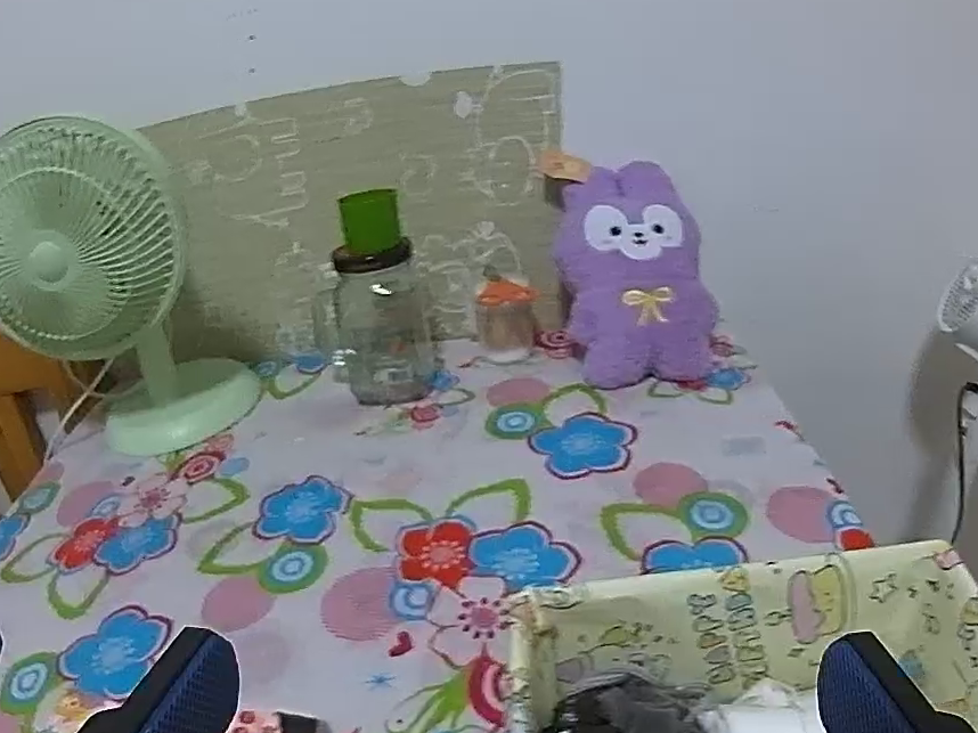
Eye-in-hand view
[request] Which direction of camera yaw, right or left, would bring the purple plush toy closer to the middle of the image?
[reply] right
[request] If the purple plush toy were pushed a little toward the left edge of the frame, would it get farther from the centre?
[reply] no
[request] Counting pixel columns from the left edge, does the green fan come before the middle column?
[reply] yes
